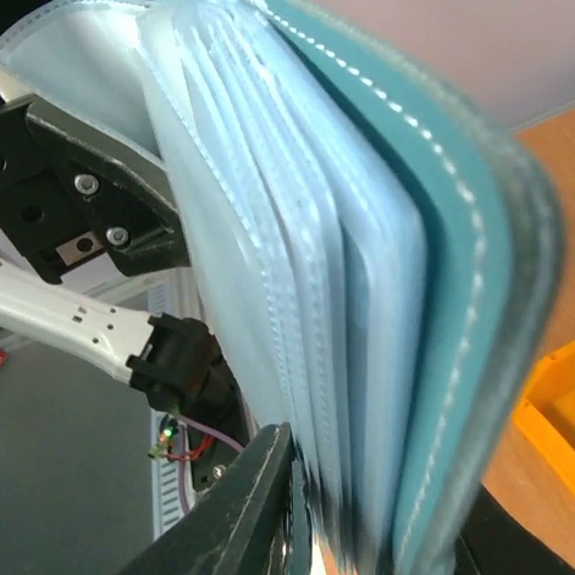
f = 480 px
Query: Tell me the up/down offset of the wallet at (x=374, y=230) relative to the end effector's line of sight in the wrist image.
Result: 5.1 centimeters up
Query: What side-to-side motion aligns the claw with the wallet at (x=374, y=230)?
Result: 0.3 centimeters right
